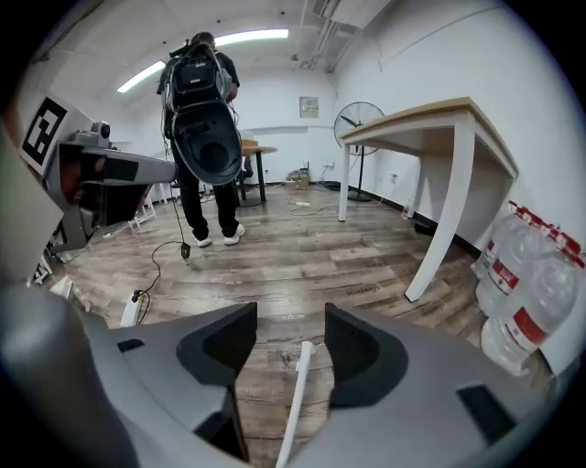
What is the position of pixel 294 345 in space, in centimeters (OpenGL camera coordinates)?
(0.7, -34.7, -37.6)

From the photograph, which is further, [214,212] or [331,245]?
[214,212]

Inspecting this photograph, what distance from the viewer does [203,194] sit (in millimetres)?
3275

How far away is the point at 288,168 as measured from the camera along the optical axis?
127.10 inches

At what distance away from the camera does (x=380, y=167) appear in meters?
1.68

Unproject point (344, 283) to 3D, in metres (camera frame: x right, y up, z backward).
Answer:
(0.242, -0.213, -0.597)

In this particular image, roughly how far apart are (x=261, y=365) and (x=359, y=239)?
2.984 feet

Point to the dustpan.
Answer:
(295,403)

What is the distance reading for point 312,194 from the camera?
2328 mm

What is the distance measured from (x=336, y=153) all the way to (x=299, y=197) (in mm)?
1893

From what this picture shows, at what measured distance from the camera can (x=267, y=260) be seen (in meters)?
0.78

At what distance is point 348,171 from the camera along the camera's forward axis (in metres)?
1.01

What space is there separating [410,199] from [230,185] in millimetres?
1711

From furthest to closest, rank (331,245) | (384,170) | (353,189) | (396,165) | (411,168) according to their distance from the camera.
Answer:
(353,189), (384,170), (396,165), (411,168), (331,245)

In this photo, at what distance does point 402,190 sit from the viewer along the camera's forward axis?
1.38m

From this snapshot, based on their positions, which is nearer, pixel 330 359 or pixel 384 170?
pixel 330 359

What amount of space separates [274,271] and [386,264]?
2.047 feet

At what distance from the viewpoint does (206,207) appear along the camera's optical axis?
200.7 cm
